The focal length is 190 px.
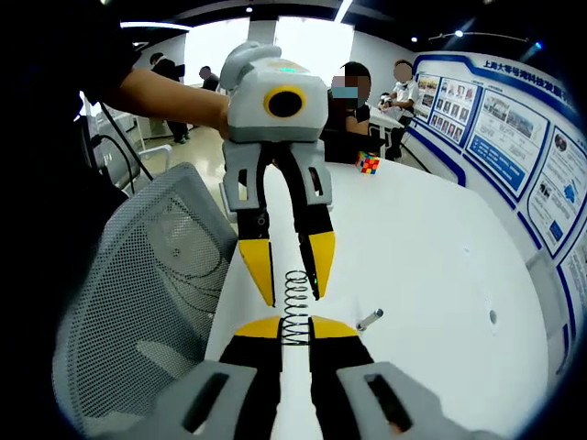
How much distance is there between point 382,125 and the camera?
5.799 ft

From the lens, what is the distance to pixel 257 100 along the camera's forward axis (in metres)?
0.105

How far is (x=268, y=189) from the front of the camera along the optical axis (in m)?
0.458

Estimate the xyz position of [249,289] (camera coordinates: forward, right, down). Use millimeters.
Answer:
(272, -70, 93)

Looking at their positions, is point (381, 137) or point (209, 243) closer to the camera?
point (209, 243)

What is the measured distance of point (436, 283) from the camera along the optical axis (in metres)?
0.308

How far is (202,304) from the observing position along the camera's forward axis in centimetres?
26.0

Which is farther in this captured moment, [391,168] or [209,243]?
[391,168]

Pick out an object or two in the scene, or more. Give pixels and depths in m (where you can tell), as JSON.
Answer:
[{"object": "grey mesh chair", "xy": [156, 276]}, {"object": "pin", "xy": [369, 319], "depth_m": 0.220}, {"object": "colour cube", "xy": [367, 163], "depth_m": 0.567}, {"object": "spring", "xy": [293, 315]}]

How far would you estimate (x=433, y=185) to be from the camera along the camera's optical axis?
25.21 inches

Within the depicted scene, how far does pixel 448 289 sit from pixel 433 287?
4.7 cm

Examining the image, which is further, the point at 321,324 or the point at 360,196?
the point at 360,196

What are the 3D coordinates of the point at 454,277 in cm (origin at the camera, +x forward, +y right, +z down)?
(32.2, 35.8, 11.5)

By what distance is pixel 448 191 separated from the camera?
639mm

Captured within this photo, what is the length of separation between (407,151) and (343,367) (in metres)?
4.485

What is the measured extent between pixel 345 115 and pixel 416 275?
2.670ft

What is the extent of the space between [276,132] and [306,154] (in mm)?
31

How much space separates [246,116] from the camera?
0.116 meters
